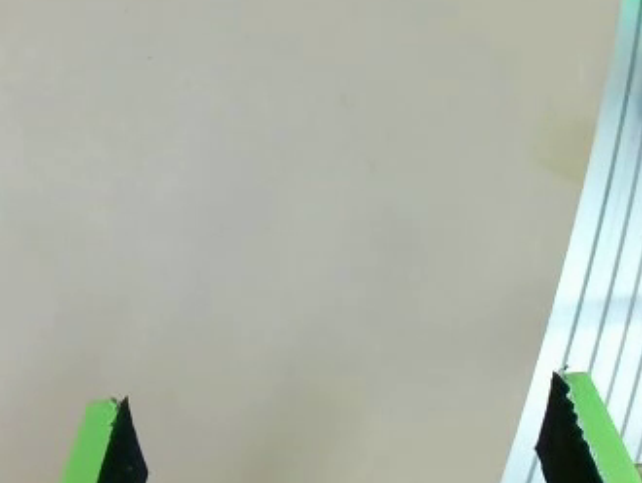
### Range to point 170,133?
32.6 centimetres

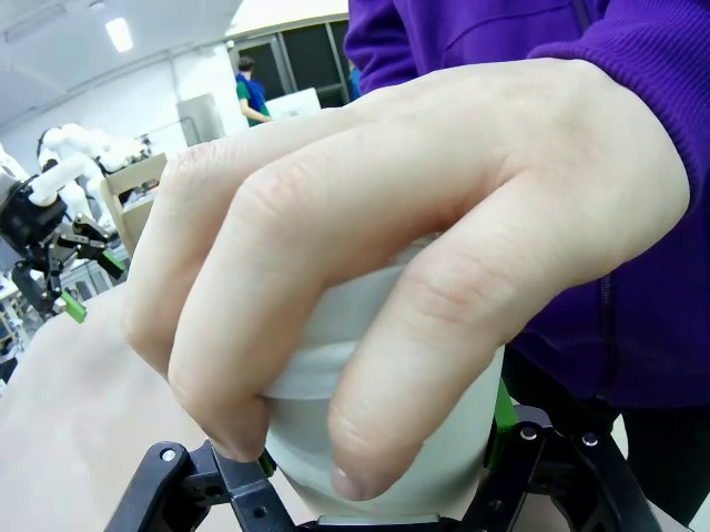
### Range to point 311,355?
7.5 centimetres

